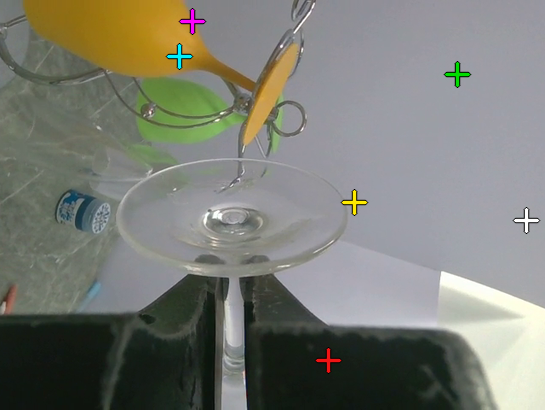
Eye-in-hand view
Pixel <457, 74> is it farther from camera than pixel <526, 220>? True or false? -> false
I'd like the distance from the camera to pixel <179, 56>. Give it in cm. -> Somewhere near 24.5 cm.
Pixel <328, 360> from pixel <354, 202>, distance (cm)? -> Looks like 91.6 cm.
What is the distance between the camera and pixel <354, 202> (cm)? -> 92.6 cm, roughly.
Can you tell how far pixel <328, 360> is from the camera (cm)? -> The camera is 3.2 cm from pixel <328, 360>.
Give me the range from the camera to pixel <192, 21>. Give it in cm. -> Looks like 24.5 cm.
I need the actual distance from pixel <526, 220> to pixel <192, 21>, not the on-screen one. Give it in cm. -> Approximately 84.2 cm.
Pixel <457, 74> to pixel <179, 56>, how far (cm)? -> Straight line: 51.0 cm.
